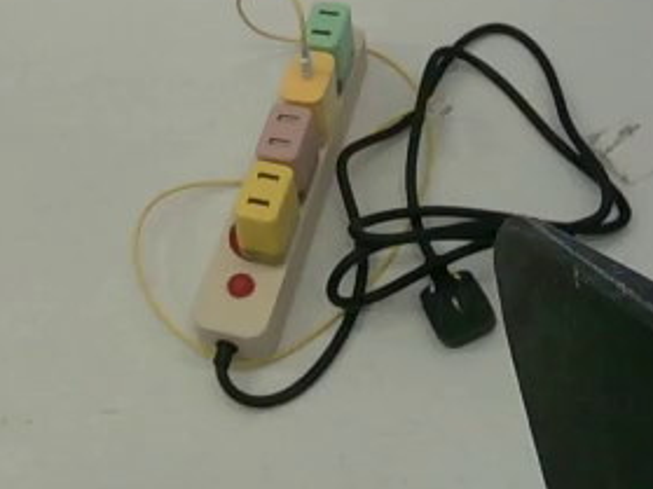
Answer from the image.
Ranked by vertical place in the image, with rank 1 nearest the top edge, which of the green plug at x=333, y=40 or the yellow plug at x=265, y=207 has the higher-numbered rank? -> the yellow plug
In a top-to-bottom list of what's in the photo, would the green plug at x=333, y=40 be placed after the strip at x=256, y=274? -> no
